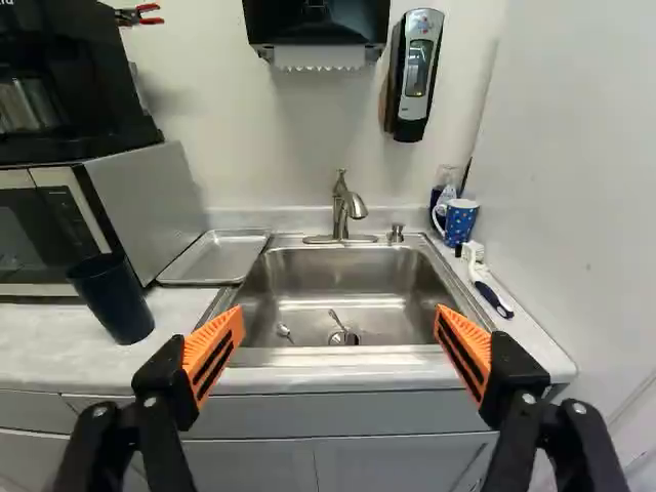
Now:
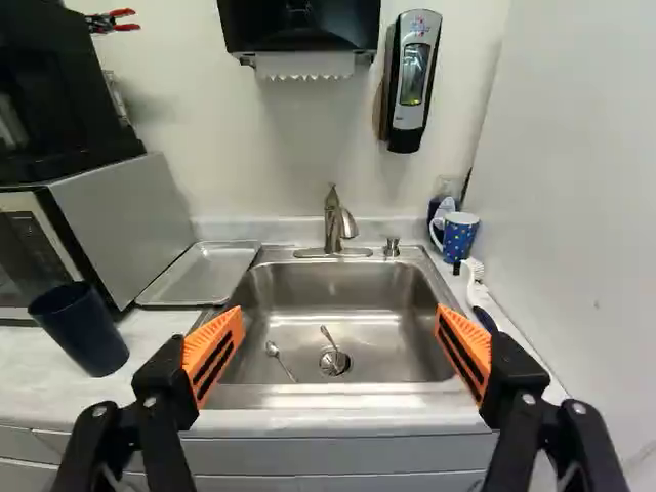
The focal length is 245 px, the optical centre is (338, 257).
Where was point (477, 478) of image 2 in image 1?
[482, 440]
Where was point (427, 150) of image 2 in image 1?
[430, 141]
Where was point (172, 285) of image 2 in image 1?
[189, 267]
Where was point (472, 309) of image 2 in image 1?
[474, 284]
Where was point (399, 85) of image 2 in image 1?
[404, 78]
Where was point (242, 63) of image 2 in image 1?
[260, 55]
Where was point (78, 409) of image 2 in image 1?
[108, 372]
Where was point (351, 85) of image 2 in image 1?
[359, 78]
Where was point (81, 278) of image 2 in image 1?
[110, 250]
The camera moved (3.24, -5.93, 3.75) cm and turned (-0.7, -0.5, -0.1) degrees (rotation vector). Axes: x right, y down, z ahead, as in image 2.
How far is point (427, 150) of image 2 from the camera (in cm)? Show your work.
Same point in image 1: (430, 141)
Lens distortion: small
With the camera's turn undone = (430, 141) rotated by (0.7, 0.5, 0.1) degrees = (433, 137)
Shift in y = 137 − 150 = -13 px
Pixels from centre = 137 − 257 = -120 px
Depth = (focal length × move down − pixels from centre × move ahead) / shift = (245 × (-5.93) − (-120) × 3.75) / (-13) = (-1452.85 − (-450)) / (-13) = -1002.85 / (-13) = 77.1 cm
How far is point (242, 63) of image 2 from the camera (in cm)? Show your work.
Same point in image 1: (260, 55)
Lens distortion: small
With the camera's turn undone = (260, 55) rotated by (0.7, 0.5, 0.1) degrees = (262, 50)
Shift in x = 262 − 242 = 20 px
Pixels from centre = 262 − 338 = -76 px
Depth = (focal length × move right − pixels from centre × move ahead) / shift = (245 × 3.24 − (-76) × 3.75) / 20 = (793.8 − (-285)) / 20 = 1078.8 / 20 = 53.9 cm
